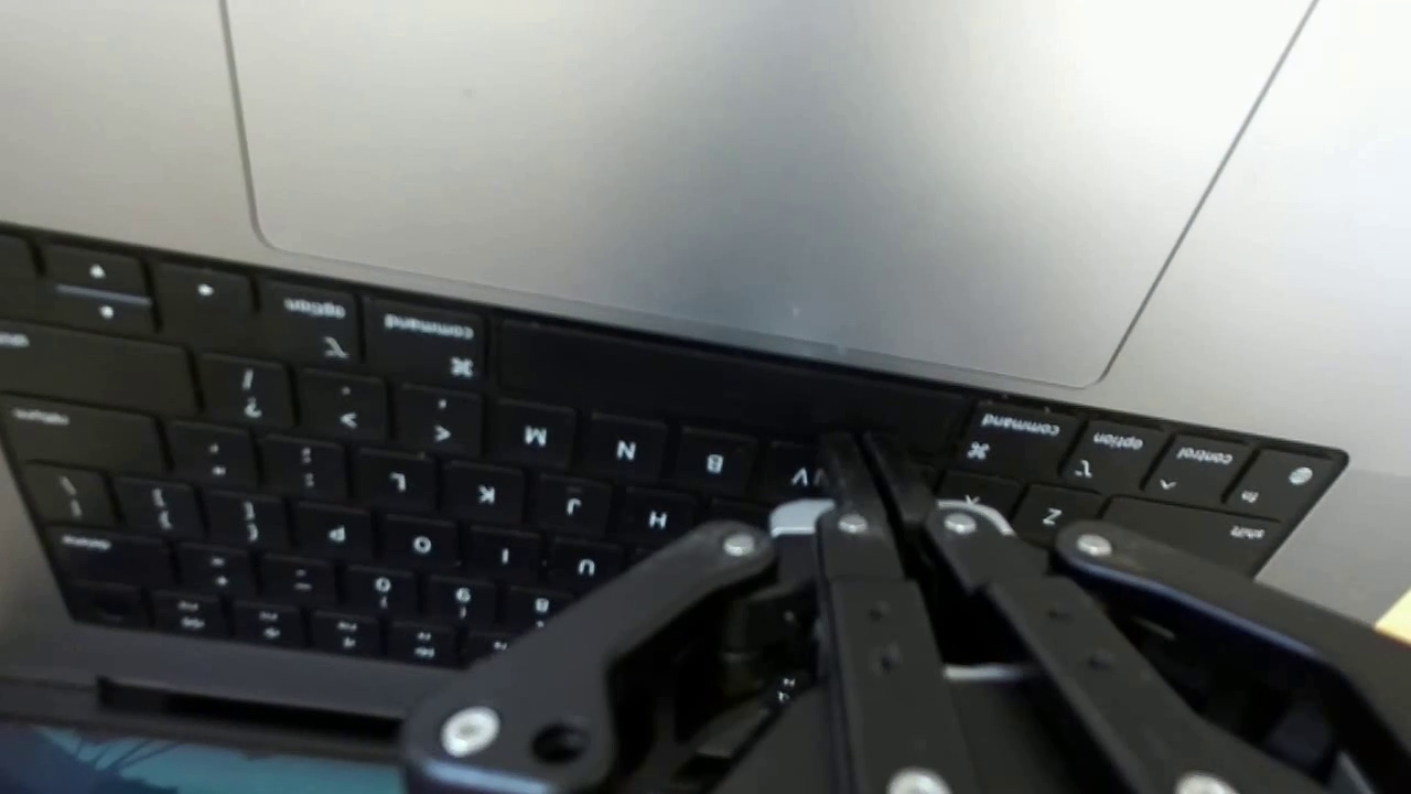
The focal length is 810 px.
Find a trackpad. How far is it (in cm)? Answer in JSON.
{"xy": [879, 178], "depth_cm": 13.7}
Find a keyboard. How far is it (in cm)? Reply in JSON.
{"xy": [340, 467], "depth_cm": 17.2}
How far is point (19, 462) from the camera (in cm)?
17.2
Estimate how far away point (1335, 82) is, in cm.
12.8
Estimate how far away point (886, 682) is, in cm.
8.5
